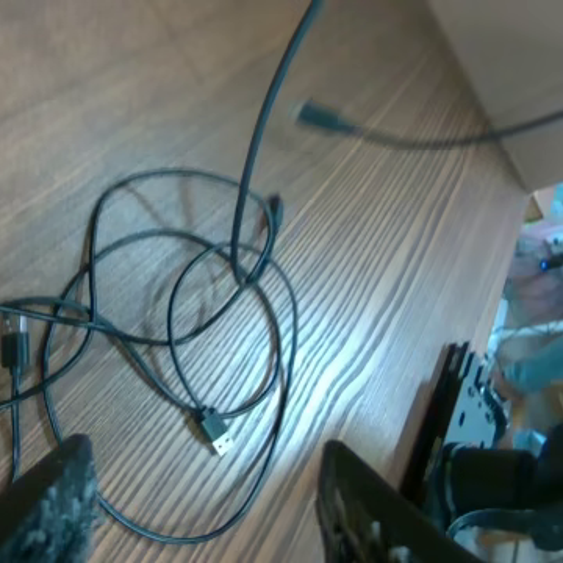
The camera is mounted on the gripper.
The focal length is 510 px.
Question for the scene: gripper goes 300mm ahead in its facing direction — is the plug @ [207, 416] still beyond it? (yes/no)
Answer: No
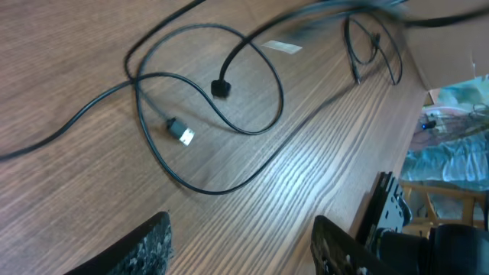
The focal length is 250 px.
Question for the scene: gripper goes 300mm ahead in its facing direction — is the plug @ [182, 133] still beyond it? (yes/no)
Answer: No
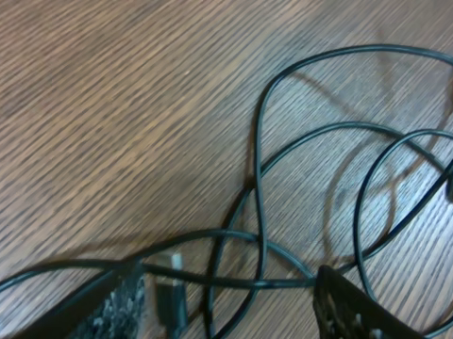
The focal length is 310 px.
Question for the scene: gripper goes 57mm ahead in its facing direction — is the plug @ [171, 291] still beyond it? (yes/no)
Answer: No
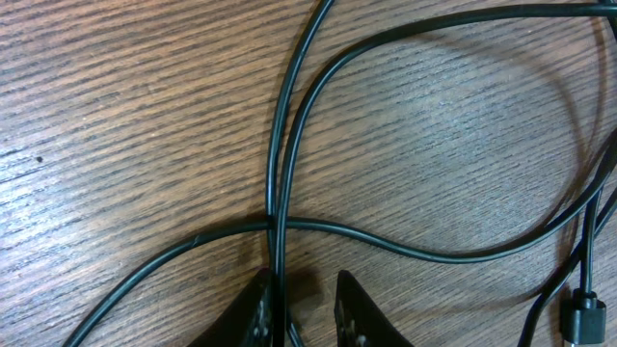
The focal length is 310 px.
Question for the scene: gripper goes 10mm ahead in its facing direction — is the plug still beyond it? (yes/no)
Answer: Yes
